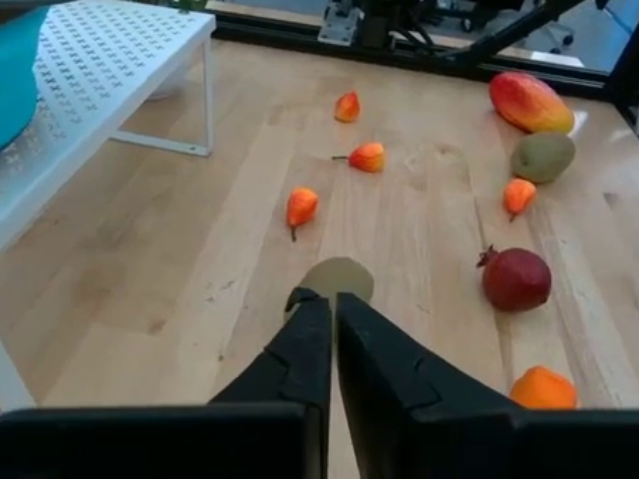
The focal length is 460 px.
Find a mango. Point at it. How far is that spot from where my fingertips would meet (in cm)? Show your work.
Where the fingertips would meet: at (329, 308), depth: about 11.0 cm
Mango: at (530, 105), depth: about 55.3 cm
Ahead = object depth - fingertip depth = 55.3 - 11.0 = 44.3 cm
Right of the fingertips: about 28.6 cm
Down from the fingertips: about -16.8 cm
Distance = sqrt(ahead^2 + right^2 + down^2) = sqrt(44.3^2 + 28.6^2 + (-16.8)^2) = 55.3 cm
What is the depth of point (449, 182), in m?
0.480
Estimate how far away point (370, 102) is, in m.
0.599
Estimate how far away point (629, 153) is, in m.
0.558
